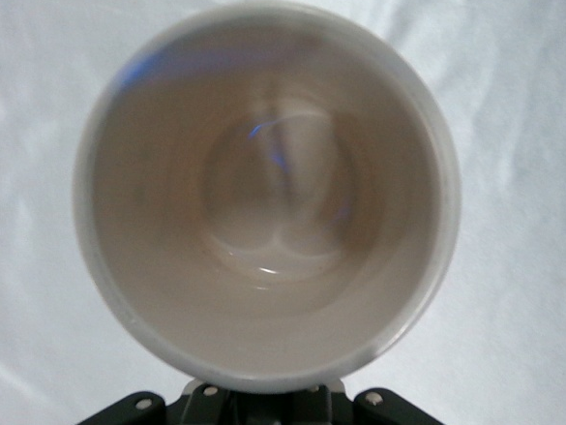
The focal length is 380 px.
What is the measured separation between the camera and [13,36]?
0.872 feet

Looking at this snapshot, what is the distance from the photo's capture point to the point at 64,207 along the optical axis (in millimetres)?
271

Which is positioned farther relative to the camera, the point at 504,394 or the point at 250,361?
the point at 504,394

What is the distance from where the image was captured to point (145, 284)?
0.108 m

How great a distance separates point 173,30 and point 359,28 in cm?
11.8

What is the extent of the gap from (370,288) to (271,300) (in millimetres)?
38

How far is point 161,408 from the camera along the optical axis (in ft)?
0.361

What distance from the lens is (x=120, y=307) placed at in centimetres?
9.6

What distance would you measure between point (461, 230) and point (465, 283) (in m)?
0.038

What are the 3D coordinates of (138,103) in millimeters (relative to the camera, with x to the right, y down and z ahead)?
(-41, -31, 109)

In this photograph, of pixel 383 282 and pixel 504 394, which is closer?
pixel 383 282

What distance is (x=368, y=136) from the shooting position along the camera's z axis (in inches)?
6.19

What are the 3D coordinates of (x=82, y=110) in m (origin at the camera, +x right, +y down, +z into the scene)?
(-0.140, -0.071, 0.266)

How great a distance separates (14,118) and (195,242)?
0.677ft

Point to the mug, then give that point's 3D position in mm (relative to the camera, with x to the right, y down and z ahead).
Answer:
(264,191), at (-8, -10, 174)

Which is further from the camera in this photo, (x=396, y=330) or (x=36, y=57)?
(x=36, y=57)

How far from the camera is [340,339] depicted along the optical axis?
108 millimetres

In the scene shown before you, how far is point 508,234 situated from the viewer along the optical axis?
25.9 cm
